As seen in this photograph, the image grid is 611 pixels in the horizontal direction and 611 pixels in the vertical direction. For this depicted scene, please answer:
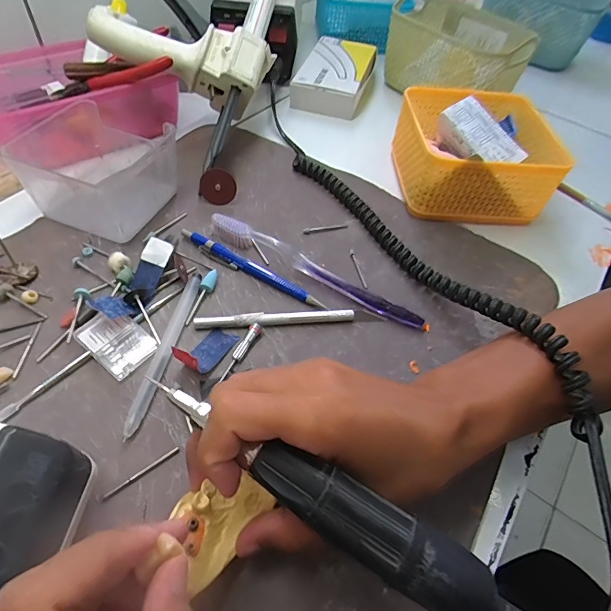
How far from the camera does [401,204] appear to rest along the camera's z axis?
394 millimetres

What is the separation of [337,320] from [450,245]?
139mm

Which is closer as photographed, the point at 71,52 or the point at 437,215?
the point at 437,215

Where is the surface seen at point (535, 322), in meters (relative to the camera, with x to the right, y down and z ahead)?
(0.140, 0.010, 0.249)

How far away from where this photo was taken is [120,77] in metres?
0.376

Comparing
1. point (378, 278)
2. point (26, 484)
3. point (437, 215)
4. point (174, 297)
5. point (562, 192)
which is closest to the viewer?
point (26, 484)

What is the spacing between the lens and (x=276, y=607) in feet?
0.650

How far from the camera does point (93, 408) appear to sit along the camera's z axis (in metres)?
0.251

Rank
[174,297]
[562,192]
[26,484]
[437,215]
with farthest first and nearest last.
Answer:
[562,192], [437,215], [174,297], [26,484]

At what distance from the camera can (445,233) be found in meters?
0.375

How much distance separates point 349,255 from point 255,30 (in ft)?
0.801

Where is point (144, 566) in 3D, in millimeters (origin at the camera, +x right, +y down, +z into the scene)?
(-59, 95, 150)

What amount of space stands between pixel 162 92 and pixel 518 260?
1.254ft

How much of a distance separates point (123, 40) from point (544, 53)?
25.74 inches

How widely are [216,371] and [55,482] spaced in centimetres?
11.1

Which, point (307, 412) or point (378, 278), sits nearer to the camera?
point (307, 412)

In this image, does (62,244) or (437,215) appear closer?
(62,244)

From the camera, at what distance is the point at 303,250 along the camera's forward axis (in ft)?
1.152

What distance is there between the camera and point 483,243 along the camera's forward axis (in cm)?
37.3

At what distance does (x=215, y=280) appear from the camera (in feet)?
1.026

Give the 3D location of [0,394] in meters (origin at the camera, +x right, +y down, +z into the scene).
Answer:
(-0.186, 0.055, 0.252)

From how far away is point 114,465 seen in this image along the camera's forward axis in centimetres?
23.2

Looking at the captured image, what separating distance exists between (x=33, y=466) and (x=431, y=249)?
0.321m
